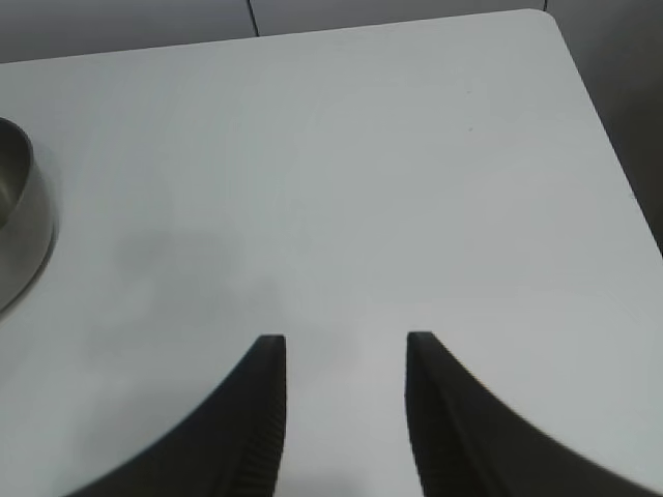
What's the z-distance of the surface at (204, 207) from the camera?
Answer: About 41.7 centimetres from the camera.
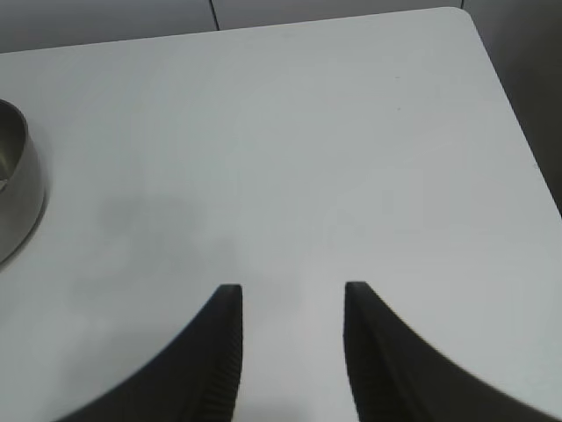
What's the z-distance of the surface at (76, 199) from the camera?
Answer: About 40.8 centimetres from the camera.
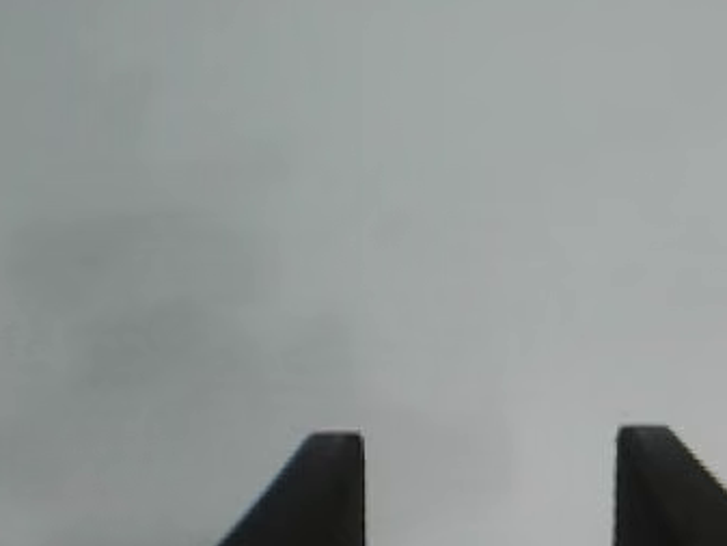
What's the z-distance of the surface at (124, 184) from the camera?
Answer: About 42.2 centimetres from the camera.
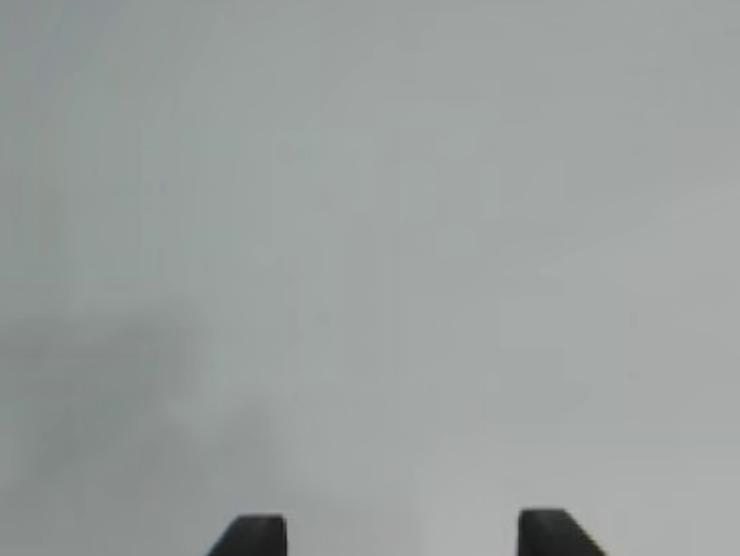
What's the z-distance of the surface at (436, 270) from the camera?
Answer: About 40.5 centimetres from the camera.
